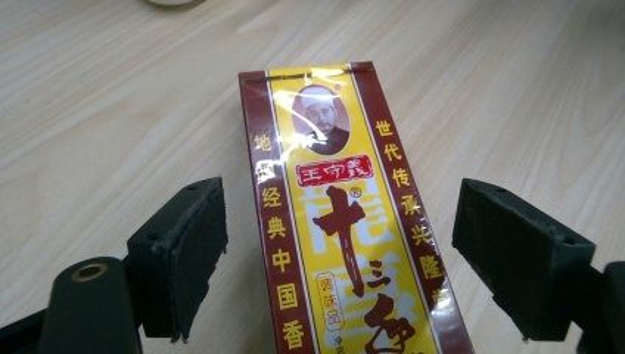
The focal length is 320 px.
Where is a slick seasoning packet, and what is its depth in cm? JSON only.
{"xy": [361, 295], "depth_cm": 10.0}
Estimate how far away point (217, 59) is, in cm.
16.5
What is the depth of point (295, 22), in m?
0.181
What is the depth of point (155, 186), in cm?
13.4
